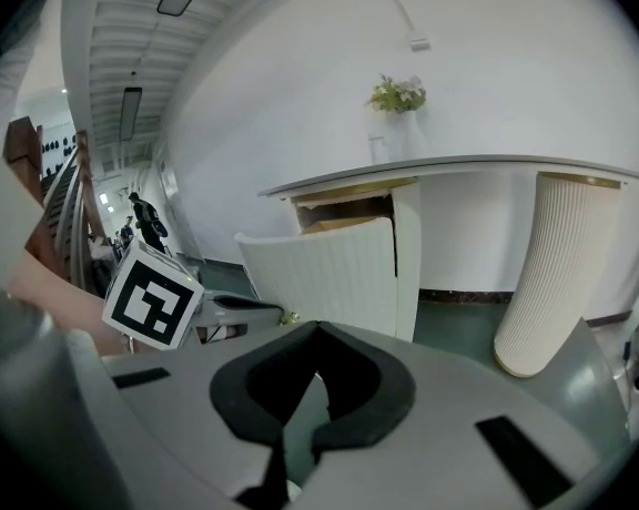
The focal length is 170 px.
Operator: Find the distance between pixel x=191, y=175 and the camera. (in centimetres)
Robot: I'd estimate 164.8 cm.
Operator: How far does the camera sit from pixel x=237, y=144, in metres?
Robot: About 1.082 m from the camera.
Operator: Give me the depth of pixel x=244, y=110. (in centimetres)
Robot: Somewhere near 91.5 cm.
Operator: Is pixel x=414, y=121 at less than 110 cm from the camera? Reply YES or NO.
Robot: YES
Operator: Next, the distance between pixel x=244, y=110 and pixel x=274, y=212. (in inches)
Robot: Just about 32.1 in.
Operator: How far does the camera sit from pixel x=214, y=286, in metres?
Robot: 1.769 m from the camera.
